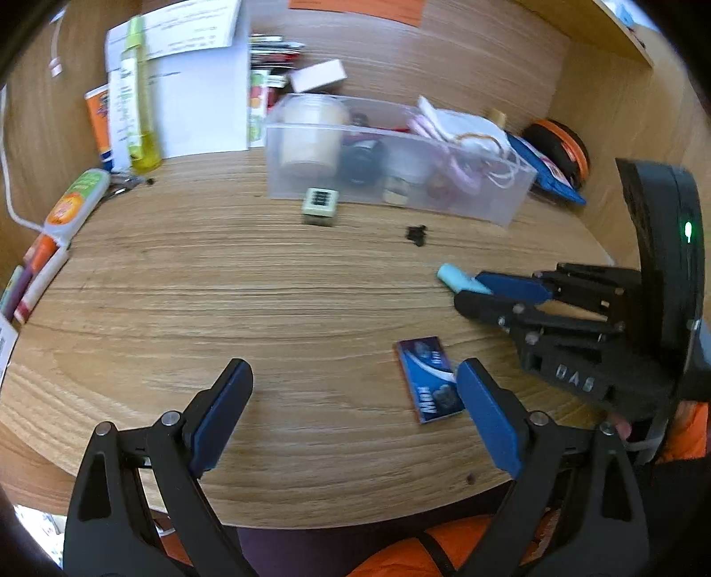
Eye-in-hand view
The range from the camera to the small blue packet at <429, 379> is 14 centimeters.
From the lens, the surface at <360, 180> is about 23 centimeters away.
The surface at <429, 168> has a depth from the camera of 22 centimeters.
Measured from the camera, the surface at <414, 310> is 17 centimeters away.
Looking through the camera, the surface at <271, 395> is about 12 centimeters away.
